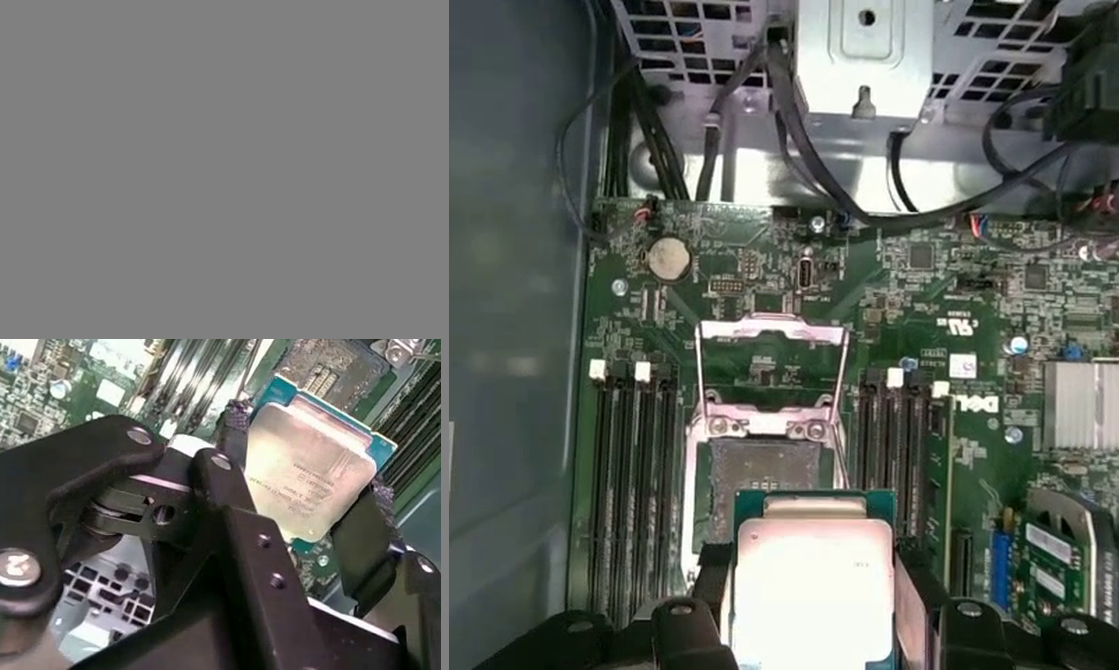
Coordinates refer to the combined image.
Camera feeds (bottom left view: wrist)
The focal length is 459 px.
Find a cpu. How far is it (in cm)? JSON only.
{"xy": [309, 464], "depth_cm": 14.3}
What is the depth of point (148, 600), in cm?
33.3
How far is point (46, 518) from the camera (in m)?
0.071
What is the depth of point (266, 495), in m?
0.150
